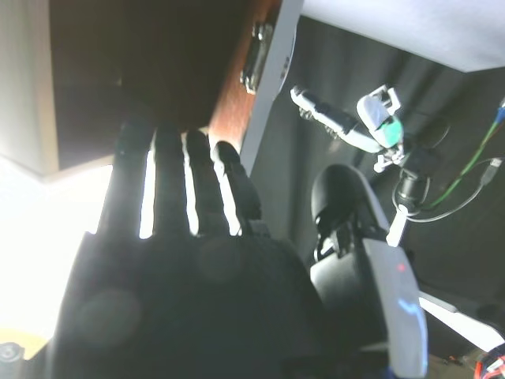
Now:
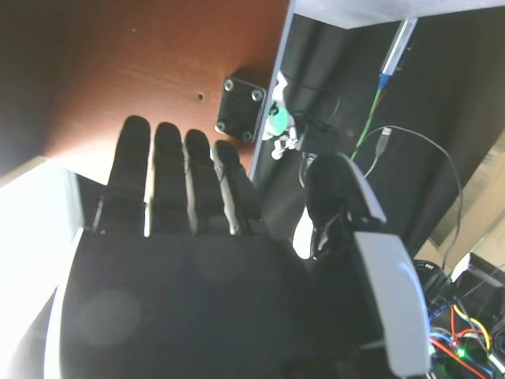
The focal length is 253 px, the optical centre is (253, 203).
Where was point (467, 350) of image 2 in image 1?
out of view
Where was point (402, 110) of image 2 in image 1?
out of view
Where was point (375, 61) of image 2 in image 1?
[492, 106]
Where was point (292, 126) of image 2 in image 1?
[400, 144]
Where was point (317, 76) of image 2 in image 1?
[426, 112]
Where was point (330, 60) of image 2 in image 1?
[442, 98]
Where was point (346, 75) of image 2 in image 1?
[456, 115]
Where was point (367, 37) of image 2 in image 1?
[488, 81]
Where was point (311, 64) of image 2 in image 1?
[422, 99]
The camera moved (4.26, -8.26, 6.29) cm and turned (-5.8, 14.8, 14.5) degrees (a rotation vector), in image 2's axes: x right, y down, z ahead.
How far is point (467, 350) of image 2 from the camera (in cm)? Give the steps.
In image 1: out of view, so can't triangulate
Depth ≈ 29.7 cm
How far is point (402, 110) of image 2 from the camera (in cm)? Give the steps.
In image 1: out of view, so can't triangulate
Depth ≈ 89.6 cm
